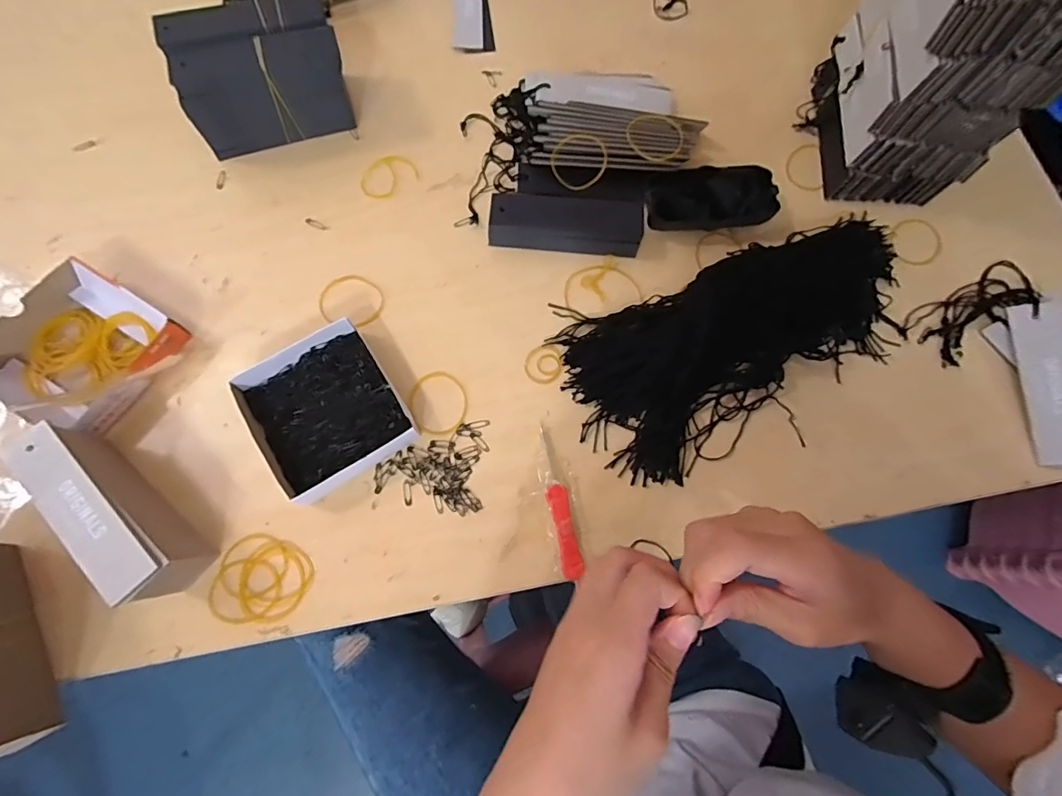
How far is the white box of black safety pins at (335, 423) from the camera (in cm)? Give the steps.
Edge pixels: (259, 450), (387, 377)
Real size ≈ 10.8 cm
Size in the image = sqrt((387 - 259)^2 + (450 - 377)^2) = 147 px
Focal length ≈ 480 px
Distance = focal length * real size / size in the image = 480 * 10.8 / 147 = 35.3 cm
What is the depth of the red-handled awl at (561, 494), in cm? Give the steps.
Edge pixels: (542, 426), (576, 581)
Real size ≈ 11.5 cm
Size in the image = sqrt((576 - 542)^2 + (581 - 426)^2) = 159 px
Distance = focal length * real size / size in the image = 480 * 11.5 / 159 = 34.7 cm
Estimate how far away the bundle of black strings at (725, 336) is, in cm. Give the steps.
Edge pixels: (561, 384), (895, 282)
Real size ≈ 27.9 cm
Size in the image = sqrt((895 - 561)^2 + (384 - 282)^2) = 349 px
Distance = focal length * real size / size in the image = 480 * 27.9 / 349 = 38.4 cm
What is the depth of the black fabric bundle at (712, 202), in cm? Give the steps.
Edge pixels: (645, 200), (778, 197)
Real size ≈ 11.4 cm
Size in the image = sqrt((778 - 645)^2 + (200 - 197)^2) = 133 px
Distance = focal length * real size / size in the image = 480 * 11.4 / 133 = 41.1 cm
